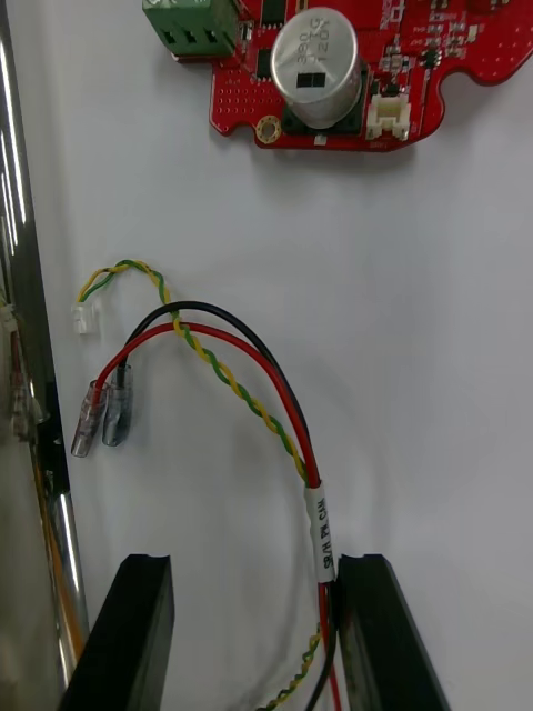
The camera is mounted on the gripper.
Which is nearer to the camera, would you say: the spot at (89,433) or the spot at (285,154)? Use a full sentence. Between the spot at (89,433) and the spot at (285,154), the one that comes first in depth is the spot at (285,154).
Give me the range from the camera to the spot at (69,336). No need to be exact. Use a full sentence. The estimated depth of the spot at (69,336) from the camera is 5 inches.
Along the viewing direction, how far away is the spot at (496,617)? No need to be exact. Use a full sentence. The distance from the camera to the spot at (496,617) is 5 inches.
Would you say the spot at (317,256) sits under 7.5 inches away from the camera? (yes/no) yes
